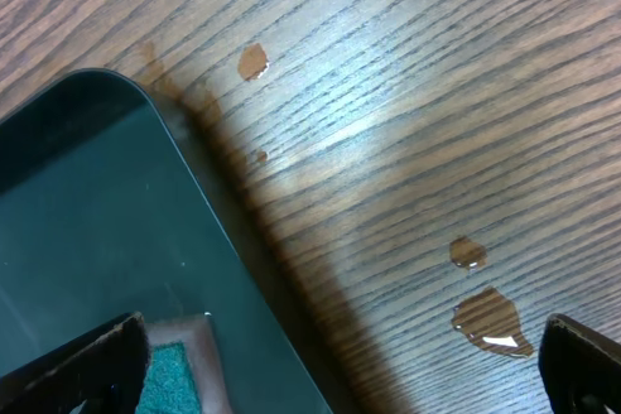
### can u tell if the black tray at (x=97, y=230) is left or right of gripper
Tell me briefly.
Looks like left.

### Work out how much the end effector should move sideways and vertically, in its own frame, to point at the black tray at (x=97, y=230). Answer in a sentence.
Shift 11.4 cm to the left and 2.7 cm down.

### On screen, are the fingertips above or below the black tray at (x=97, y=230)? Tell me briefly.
In the photo, the fingertips are below the black tray at (x=97, y=230).

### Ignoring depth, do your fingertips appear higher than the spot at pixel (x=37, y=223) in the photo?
No.

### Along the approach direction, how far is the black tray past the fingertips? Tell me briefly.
Roughly 9.1 cm.

